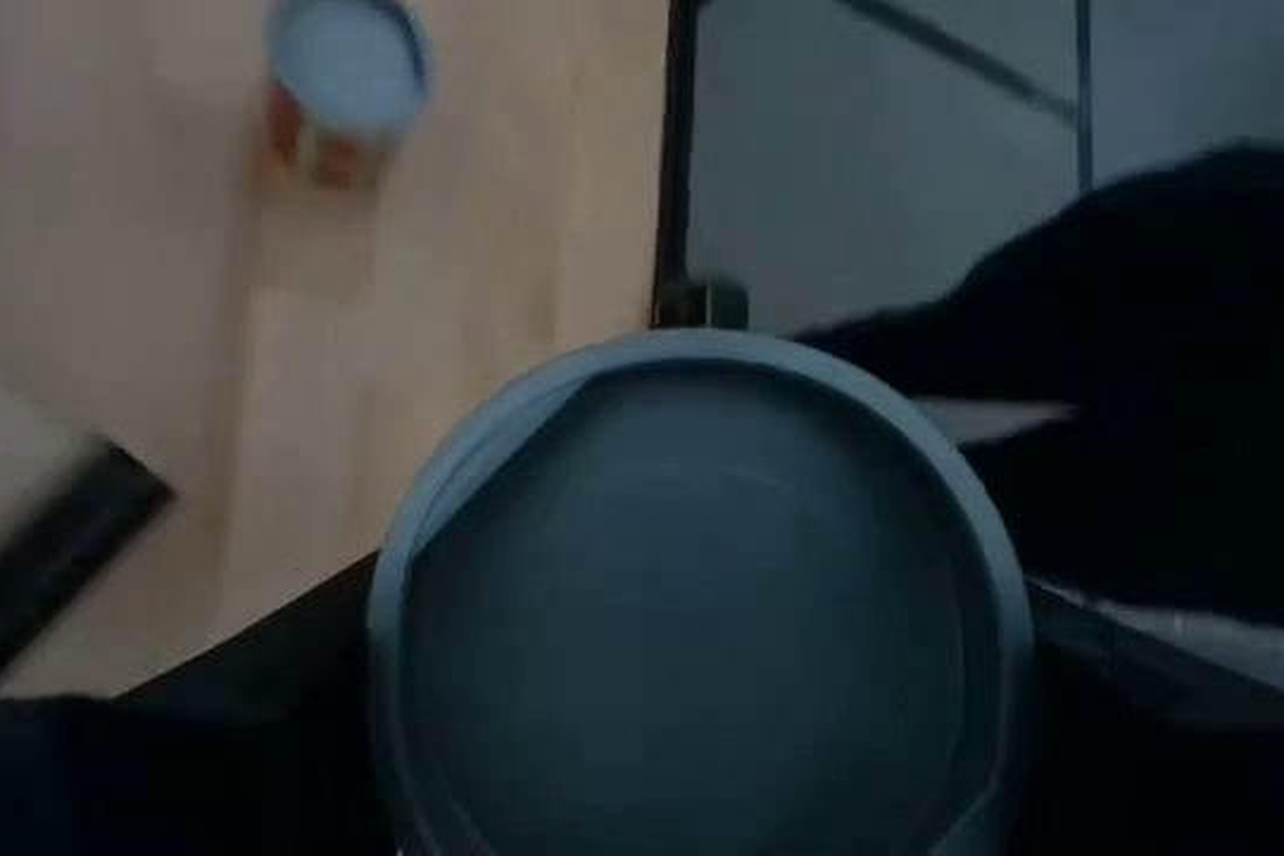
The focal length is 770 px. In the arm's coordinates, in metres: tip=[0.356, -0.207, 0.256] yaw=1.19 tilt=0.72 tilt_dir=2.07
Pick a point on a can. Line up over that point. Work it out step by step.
Can: at (348, 51)
Where the gripper would land: (680, 569)
Offset right in the image ≈ -0.023 m
Offset up in the image ≈ 0.203 m
Image right, in the arm's axes = (cos(yaw), sin(yaw)) = (cos(1.19), sin(1.19)) = (0.372, 0.928)
Image up, in the arm's axes = (-sin(yaw), cos(yaw)) = (-0.928, 0.372)
Move = offset right * image right + offset up * image up = -0.023 * (0.372, 0.928) + 0.203 * (-0.928, 0.372) = (-0.197, 0.054) m
Goal = tip + move = (0.356, -0.207) + (-0.197, 0.054) = (0.159, -0.153) m
Distance to move = sqrt((-0.197)^2 + 0.054^2) = 0.204 m
Lined up already (within 0.02 m)? 0.204 >= 0.02, so no
